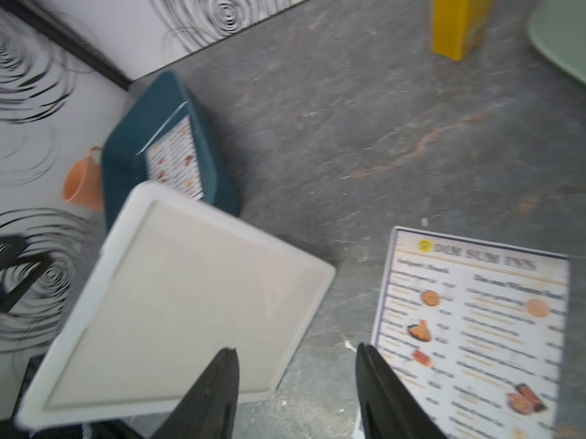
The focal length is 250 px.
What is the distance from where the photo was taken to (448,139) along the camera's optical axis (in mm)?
273

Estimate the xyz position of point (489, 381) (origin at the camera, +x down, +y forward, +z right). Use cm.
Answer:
(13.0, 21.0, 17.0)

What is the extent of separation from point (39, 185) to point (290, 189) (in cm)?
67.3

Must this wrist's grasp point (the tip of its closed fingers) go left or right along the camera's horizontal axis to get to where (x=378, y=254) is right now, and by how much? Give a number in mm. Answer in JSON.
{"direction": "right", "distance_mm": 96}

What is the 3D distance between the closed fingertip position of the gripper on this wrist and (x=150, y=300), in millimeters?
133

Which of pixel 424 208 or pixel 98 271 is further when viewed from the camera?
pixel 424 208

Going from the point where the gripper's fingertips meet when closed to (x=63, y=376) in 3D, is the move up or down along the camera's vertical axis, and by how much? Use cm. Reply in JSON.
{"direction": "down", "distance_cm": 4.5}

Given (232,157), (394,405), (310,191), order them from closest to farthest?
(394,405) → (310,191) → (232,157)

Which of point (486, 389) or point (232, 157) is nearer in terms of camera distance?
point (486, 389)

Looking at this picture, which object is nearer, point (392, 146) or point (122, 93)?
point (392, 146)

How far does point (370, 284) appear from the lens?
10.84 inches

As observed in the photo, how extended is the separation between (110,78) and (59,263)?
507mm

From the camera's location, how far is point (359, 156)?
321 millimetres

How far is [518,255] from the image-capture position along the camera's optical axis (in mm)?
220

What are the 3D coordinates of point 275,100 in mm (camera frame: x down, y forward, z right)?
(-191, 422, -29)

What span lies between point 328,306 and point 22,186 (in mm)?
764

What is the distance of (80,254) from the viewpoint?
0.621m

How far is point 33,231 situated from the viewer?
608 millimetres

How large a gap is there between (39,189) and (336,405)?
80.0cm

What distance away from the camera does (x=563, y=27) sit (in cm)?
20.6

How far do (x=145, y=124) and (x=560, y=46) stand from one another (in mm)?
656

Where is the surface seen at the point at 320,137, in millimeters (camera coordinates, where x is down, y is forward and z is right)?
(-113, 358, 40)

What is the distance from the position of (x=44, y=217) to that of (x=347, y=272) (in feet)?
2.503

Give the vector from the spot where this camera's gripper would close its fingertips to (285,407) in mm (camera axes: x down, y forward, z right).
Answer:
(154, 193, -11)

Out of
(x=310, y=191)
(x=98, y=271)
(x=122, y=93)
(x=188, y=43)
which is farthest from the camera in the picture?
(x=122, y=93)

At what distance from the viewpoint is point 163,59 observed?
683mm

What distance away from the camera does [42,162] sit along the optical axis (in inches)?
24.42
